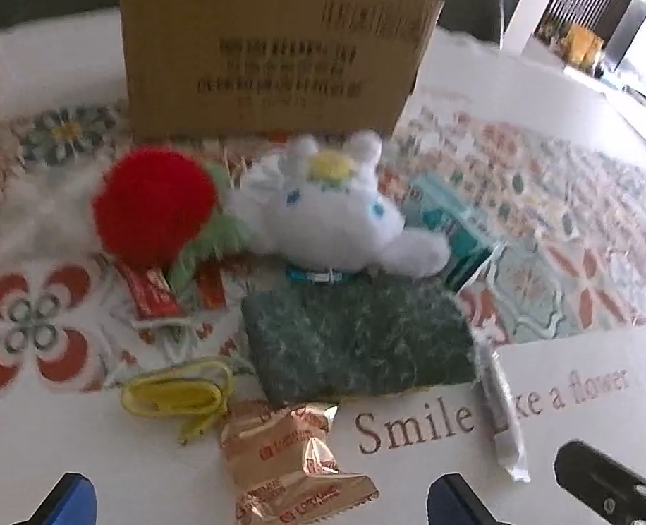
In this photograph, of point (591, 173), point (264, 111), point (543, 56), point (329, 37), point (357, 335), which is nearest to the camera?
point (357, 335)

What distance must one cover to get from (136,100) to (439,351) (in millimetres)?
278

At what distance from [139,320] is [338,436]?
135 millimetres

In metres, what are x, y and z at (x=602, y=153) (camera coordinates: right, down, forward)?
(0.455, -0.202, 0.587)

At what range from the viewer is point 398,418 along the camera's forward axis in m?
0.24

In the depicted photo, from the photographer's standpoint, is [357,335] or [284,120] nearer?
[357,335]

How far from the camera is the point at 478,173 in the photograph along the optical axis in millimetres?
420

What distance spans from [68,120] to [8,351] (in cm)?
24.0

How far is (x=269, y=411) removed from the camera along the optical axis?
218 millimetres

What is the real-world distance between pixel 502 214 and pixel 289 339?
265mm

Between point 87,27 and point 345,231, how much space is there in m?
0.52

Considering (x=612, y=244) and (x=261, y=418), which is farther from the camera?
(x=612, y=244)

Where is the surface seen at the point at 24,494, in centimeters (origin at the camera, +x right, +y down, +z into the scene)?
(-15.8, 11.6, 16.4)

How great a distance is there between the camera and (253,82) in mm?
318

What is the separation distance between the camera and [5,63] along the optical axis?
1.341 ft

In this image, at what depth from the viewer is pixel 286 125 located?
36.3 cm

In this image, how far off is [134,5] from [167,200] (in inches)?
5.78

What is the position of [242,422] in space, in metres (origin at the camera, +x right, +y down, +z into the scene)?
(-0.041, 0.082, 0.211)

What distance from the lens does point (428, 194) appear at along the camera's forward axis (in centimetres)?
29.1

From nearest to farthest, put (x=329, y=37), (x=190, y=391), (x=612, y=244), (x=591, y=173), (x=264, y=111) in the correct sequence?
(x=190, y=391), (x=329, y=37), (x=264, y=111), (x=612, y=244), (x=591, y=173)

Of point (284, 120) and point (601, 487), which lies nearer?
point (601, 487)

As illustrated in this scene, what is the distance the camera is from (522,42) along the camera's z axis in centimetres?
249.0

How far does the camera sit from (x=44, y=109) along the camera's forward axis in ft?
1.16
